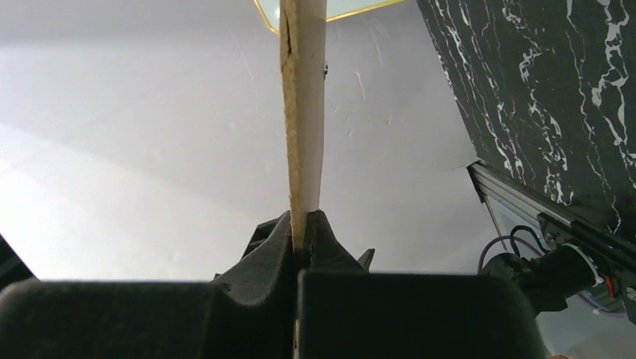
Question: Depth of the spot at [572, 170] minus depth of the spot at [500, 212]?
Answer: -327 mm.

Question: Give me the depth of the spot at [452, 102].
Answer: 755 mm.

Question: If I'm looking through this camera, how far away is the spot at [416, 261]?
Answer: 871 mm.

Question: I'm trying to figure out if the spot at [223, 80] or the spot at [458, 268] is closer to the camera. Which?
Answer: The spot at [223, 80].

